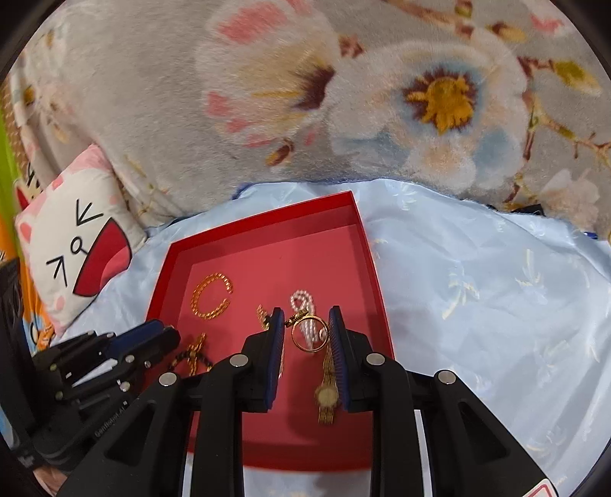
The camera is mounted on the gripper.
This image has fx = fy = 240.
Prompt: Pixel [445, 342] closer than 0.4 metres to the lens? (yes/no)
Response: yes

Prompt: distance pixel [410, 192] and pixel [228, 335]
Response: It's about 0.249 metres.

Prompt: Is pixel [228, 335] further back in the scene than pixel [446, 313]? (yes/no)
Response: yes

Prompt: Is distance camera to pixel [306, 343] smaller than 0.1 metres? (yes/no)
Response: no

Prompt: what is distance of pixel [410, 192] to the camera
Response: Depth: 0.233 metres.

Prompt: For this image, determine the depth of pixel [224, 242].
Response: 0.289 metres or so.

